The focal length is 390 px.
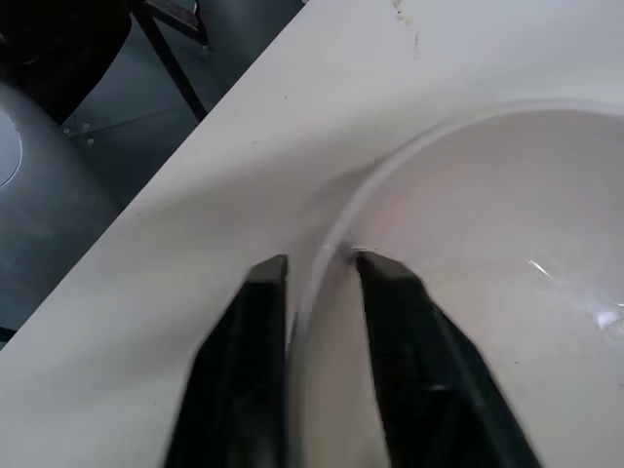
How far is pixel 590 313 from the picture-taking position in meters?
0.117

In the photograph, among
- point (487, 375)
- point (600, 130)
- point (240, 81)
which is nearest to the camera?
point (487, 375)

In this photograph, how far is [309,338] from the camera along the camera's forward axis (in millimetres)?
87

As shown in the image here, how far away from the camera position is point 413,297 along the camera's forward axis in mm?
76

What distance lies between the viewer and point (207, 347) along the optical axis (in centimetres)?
7.0

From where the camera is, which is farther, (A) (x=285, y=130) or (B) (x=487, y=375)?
(A) (x=285, y=130)

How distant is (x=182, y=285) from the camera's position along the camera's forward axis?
126 mm

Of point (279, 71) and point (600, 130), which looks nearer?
point (600, 130)

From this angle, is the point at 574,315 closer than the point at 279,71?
Yes

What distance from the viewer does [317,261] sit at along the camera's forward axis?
0.357 ft

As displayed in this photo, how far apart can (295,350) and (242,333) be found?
2.0 cm

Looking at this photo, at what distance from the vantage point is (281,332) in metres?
0.072

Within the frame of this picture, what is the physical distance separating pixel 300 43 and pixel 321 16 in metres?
0.016

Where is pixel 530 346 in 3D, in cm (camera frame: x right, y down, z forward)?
(6.9, 3.5, 11.8)

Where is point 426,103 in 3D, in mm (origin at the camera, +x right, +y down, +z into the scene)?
(45, -49, 144)

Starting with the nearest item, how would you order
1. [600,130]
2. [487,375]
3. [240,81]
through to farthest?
1. [487,375]
2. [600,130]
3. [240,81]

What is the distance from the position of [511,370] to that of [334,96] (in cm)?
11.2

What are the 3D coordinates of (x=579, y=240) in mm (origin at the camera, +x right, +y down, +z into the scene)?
(82, 2, 114)

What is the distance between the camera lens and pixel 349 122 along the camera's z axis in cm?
14.3

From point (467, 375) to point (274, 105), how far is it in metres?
0.115

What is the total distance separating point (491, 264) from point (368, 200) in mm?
45

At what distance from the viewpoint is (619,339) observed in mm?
113
